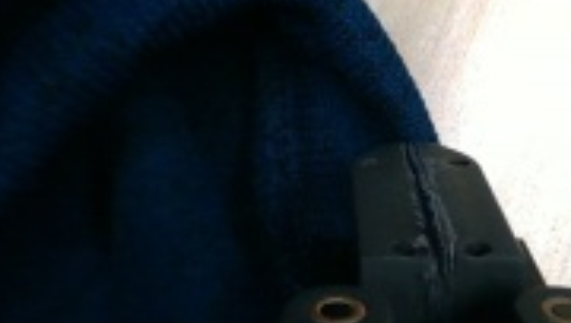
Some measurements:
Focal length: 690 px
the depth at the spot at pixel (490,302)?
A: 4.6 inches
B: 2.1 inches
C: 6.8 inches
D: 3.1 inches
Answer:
D
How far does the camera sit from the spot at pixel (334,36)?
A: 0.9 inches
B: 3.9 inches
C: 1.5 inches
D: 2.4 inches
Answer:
B
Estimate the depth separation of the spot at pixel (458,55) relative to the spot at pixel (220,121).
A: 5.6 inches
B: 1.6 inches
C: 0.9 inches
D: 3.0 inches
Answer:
C
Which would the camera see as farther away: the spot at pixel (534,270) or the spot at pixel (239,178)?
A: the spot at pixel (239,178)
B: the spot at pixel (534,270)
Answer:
A
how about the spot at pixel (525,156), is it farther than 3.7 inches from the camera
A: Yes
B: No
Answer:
A
